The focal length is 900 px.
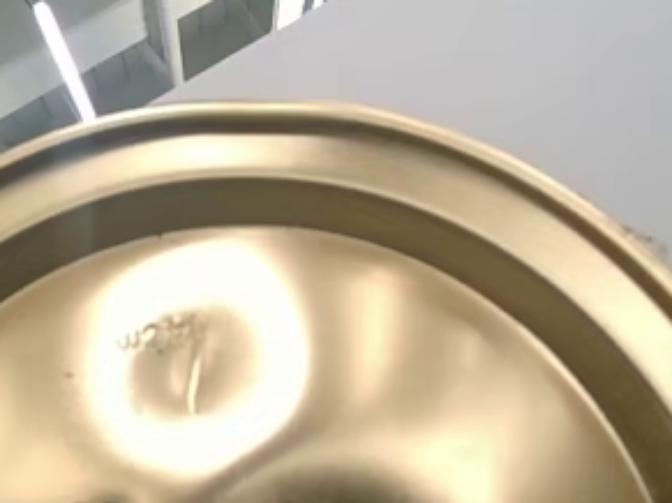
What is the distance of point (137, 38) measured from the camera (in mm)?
2412

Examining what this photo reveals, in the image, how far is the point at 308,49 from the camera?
18.00 inches

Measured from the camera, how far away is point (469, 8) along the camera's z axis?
0.476 meters

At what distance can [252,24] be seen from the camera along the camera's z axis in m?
2.647

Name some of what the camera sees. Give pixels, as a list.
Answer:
- gold lid [467, 460]

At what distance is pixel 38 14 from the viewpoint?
2095mm

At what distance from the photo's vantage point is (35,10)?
2.082 metres
